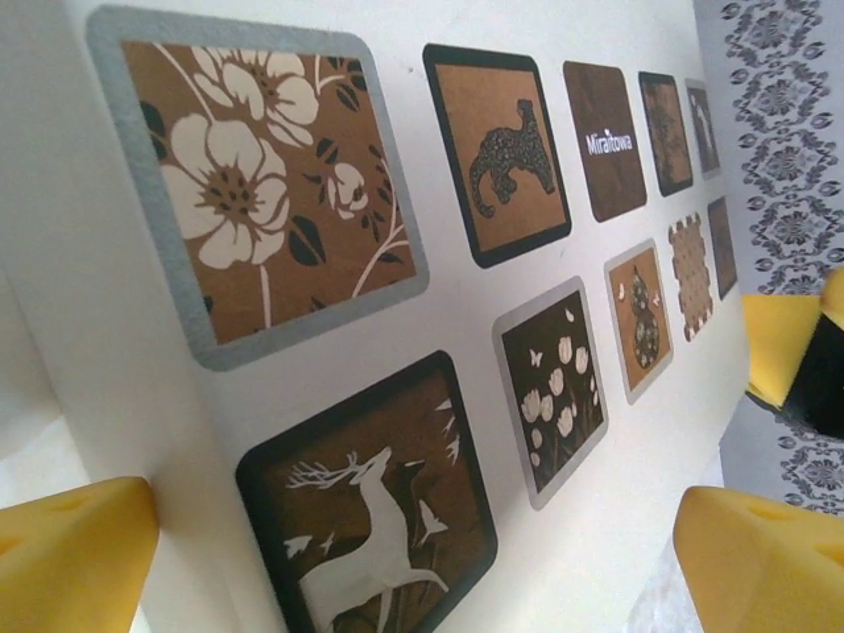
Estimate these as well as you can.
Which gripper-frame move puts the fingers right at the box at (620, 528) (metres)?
You'd move 0.059 meters right, 0.048 meters down and 0.040 meters forward.

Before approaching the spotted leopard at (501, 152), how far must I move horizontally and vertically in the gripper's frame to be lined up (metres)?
The alignment correction needed for the spotted leopard at (501, 152) in the gripper's frame is 0.020 meters right and 0.054 meters up.

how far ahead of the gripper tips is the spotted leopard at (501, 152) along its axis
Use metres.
Roughly 0.061 meters.

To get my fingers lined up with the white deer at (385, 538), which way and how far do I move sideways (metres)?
It comes to 0.006 meters left.

